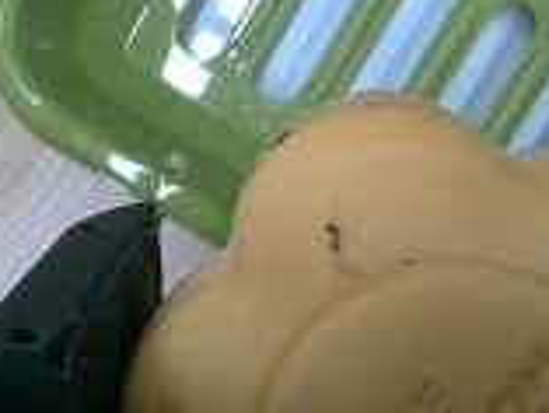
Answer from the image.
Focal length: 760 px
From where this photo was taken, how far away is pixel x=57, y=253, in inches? 3.3
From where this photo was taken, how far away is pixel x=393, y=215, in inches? 2.4
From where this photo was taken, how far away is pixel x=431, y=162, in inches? 2.4
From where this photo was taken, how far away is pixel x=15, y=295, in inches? 3.0
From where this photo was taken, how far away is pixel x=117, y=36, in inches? 6.1
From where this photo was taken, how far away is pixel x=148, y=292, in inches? 3.5
